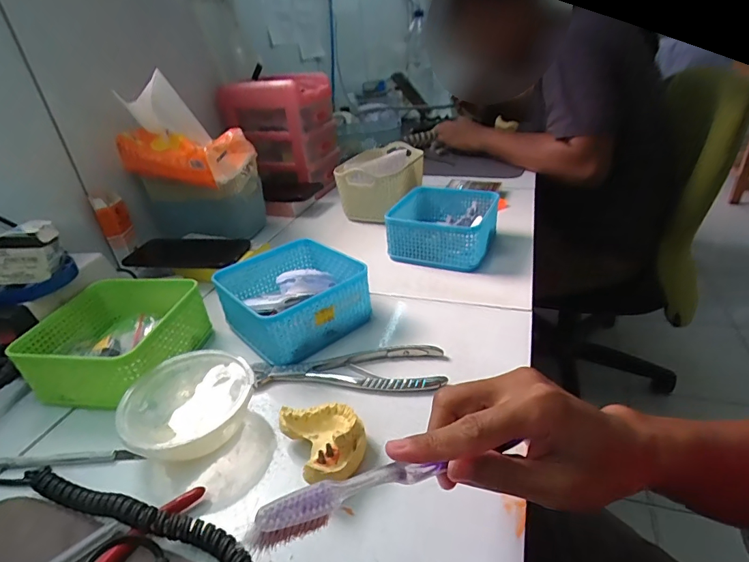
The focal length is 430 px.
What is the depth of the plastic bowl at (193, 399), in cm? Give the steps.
Opposite edges: (116, 407), (248, 407)
True size across the line of sight ≈ 11.0 cm
Size in pixels = 248 − 116 = 132 px
Depth = focal length × true size ÷ size in pixels = 430 × 11.0 ÷ 132 = 35.8 cm
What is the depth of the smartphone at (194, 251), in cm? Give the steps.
Opposite edges: (130, 252), (245, 254)
True size across the line of sight ≈ 16.1 cm
Size in pixels = √((245 − 130)² + (254 − 252)²) = 115 px
Depth = focal length × true size ÷ size in pixels = 430 × 16.1 ÷ 115 = 60.2 cm
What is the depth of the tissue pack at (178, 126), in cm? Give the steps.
Opposite edges: (112, 90), (232, 179)
True size across the line of sight ≈ 21.4 cm
Size in pixels = √((232 − 112)² + (179 − 90)²) = 149 px
Depth = focal length × true size ÷ size in pixels = 430 × 21.4 ÷ 149 = 61.8 cm
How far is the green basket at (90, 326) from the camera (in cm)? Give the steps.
Opposite edges: (35, 394), (196, 281)
True size across the line of sight ≈ 20.0 cm
Size in pixels = √((196 − 35)² + (394 − 281)²) = 197 px
Depth = focal length × true size ÷ size in pixels = 430 × 20.0 ÷ 197 = 43.7 cm
